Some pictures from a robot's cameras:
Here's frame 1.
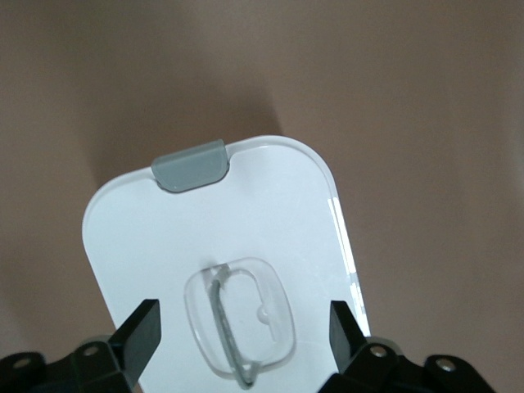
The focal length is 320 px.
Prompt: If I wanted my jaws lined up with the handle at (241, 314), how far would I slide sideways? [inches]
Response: 0.5 inches to the left.

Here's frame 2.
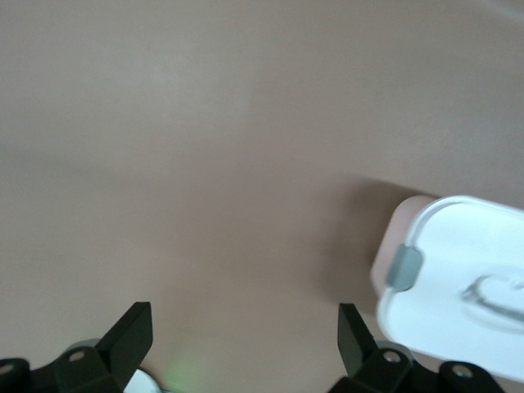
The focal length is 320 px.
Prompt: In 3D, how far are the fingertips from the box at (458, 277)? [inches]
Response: 15.7 inches.

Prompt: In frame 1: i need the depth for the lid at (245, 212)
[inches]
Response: 11.2 inches.

